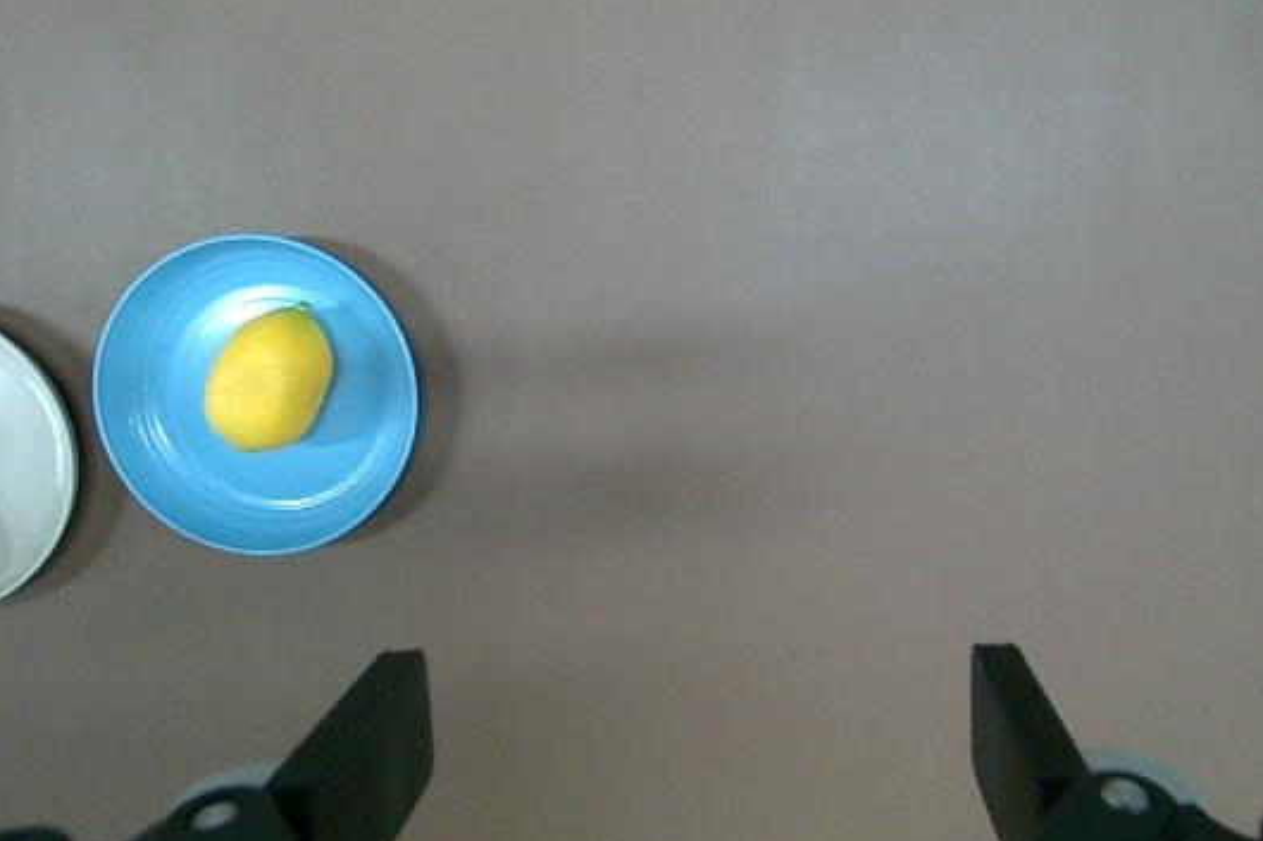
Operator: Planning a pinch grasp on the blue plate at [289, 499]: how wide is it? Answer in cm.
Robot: roughly 19.6 cm
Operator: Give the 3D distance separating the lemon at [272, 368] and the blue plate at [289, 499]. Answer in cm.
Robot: I'd say 10.3 cm.
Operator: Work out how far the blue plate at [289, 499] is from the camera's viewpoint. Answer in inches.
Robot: Around 22.6 in.
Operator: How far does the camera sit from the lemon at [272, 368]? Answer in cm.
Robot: It's roughly 51.8 cm from the lens.
